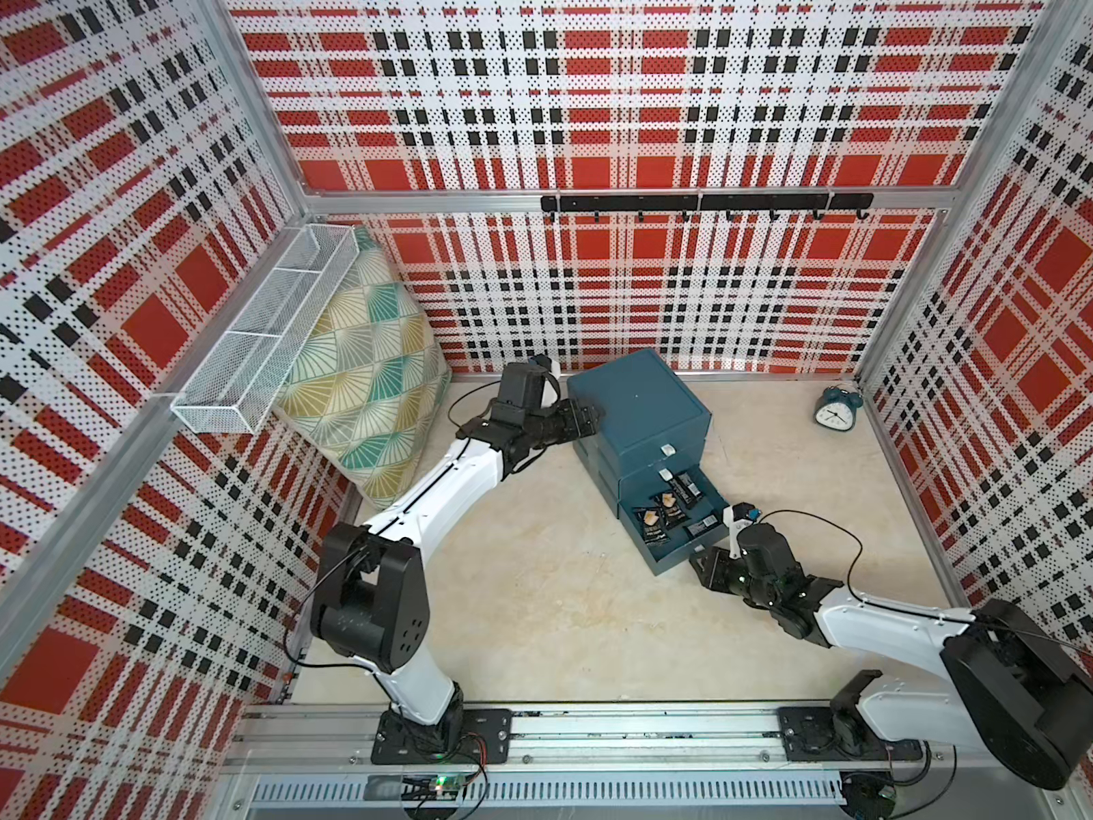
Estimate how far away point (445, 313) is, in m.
1.155
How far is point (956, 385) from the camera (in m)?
0.960
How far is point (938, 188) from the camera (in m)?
0.914
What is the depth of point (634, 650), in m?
0.838
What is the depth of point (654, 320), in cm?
118.6
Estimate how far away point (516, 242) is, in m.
1.014
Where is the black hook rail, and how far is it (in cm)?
(774, 203), 90.3 cm
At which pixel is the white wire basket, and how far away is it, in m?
(242, 378), 0.708 m
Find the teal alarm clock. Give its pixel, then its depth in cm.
(837, 407), 109.3 cm
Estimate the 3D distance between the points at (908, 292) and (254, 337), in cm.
122.0
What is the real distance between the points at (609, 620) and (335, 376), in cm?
61.2
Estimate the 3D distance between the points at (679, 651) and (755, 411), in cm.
61.1
